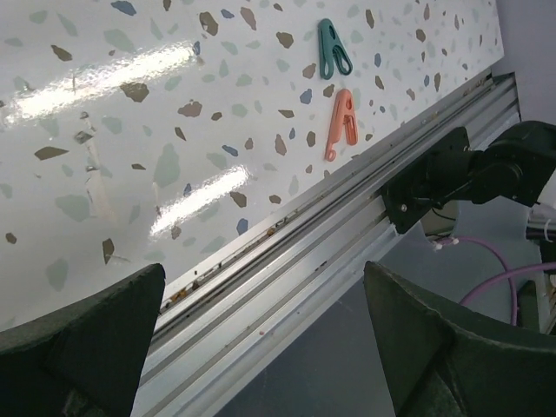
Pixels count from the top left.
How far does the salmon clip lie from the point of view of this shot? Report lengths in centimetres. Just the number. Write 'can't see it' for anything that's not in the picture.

36

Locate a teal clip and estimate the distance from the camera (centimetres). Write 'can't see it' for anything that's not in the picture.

x=333, y=59, 34 cm

